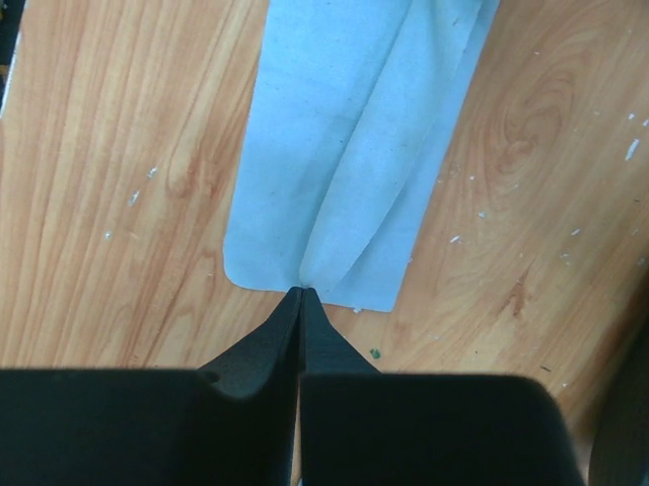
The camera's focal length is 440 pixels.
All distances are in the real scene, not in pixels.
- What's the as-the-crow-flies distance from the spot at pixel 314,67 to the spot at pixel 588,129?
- 10.9 cm
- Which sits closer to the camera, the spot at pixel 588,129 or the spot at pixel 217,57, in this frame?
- the spot at pixel 217,57
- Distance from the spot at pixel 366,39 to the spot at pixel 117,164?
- 9.1 cm
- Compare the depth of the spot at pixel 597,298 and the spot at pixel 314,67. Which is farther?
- the spot at pixel 597,298
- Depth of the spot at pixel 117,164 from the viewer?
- 14.1 cm
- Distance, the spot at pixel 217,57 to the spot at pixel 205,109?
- 1.7 cm
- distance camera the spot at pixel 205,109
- 14.0 cm
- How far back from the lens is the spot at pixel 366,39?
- 14.1 cm
